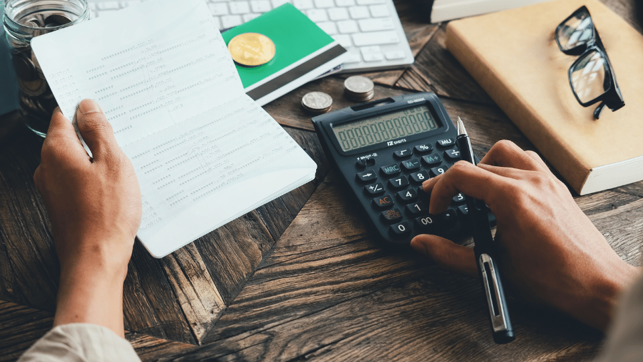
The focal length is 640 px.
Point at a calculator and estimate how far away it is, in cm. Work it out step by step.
Location: (395, 162)
Edges: (358, 104), (443, 236)
Size in pixels = sqrt((443 - 358)^2 + (236 - 104)^2) = 157 px
Physical size ≈ 10.9 cm
Depth = focal length * physical size / size in pixels = 640 * 10.9 / 157 = 44.4 cm
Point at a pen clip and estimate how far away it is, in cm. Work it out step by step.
Location: (493, 293)
Edges: (484, 254), (501, 331)
Size in pixels = sqrt((501 - 484)^2 + (331 - 254)^2) = 79 px
Physical size ≈ 4.4 cm
Depth = focal length * physical size / size in pixels = 640 * 4.4 / 79 = 35.6 cm
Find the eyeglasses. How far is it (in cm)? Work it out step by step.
Location: (588, 64)
Edges: (570, 15), (612, 110)
Size in pixels = sqrt((612 - 570)^2 + (110 - 15)^2) = 104 px
Physical size ≈ 8.3 cm
Depth = focal length * physical size / size in pixels = 640 * 8.3 / 104 = 51.1 cm
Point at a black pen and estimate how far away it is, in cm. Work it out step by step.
Location: (485, 254)
Edges: (457, 117), (504, 342)
Size in pixels = sqrt((504 - 457)^2 + (342 - 117)^2) = 230 px
Physical size ≈ 13.3 cm
Depth = focal length * physical size / size in pixels = 640 * 13.3 / 230 = 37.0 cm
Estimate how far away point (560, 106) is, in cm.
48.9
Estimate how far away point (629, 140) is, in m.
0.469
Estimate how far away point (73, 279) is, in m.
0.351
